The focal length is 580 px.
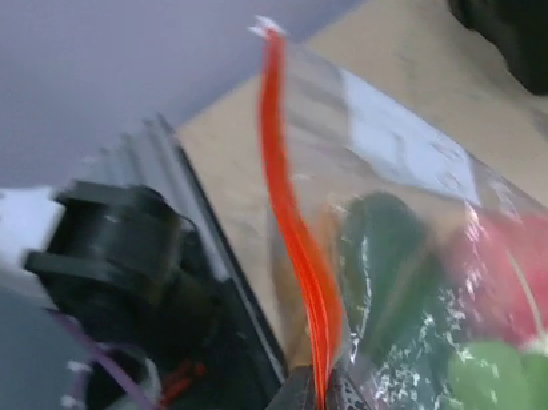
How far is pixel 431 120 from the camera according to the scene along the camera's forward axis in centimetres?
48.7

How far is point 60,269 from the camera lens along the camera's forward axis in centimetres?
34.4

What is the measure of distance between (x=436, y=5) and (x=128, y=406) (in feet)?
1.528

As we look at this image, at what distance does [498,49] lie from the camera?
47.1cm

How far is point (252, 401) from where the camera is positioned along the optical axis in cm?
39.6

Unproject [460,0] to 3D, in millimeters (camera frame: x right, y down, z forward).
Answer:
(164, -179, 503)

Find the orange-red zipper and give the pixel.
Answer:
[291, 221]

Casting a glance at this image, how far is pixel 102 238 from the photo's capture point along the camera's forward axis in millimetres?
357

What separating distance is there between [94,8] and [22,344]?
1.070 ft

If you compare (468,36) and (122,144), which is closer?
(468,36)

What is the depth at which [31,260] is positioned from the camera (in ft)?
1.145

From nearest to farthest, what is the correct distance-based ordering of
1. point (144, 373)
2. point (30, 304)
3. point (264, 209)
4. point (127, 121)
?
point (144, 373) → point (264, 209) → point (30, 304) → point (127, 121)

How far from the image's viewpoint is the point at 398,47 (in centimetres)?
56.6

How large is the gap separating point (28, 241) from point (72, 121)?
1.063 feet

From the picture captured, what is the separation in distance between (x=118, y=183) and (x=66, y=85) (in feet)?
0.366

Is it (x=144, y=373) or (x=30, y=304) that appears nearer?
(x=144, y=373)

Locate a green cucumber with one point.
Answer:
(392, 268)

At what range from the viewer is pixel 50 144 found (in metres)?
0.660

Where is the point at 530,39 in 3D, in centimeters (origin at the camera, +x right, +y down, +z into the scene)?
(18.1, -11.7, 39.7)
